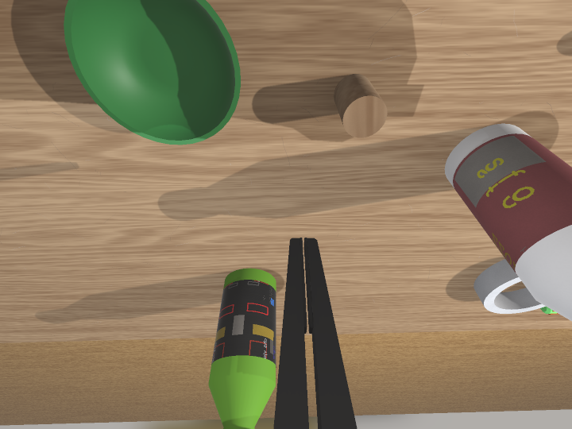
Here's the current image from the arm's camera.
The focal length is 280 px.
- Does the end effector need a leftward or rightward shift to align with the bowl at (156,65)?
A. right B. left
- B. left
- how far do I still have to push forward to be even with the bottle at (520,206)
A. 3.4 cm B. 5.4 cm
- A. 3.4 cm
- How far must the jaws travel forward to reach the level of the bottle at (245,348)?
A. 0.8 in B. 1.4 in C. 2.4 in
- A. 0.8 in
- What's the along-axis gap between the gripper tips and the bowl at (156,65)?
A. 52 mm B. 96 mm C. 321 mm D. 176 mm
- B. 96 mm
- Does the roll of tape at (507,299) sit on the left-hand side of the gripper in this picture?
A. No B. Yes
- A. No
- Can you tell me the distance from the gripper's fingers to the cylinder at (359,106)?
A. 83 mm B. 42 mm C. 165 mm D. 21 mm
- A. 83 mm
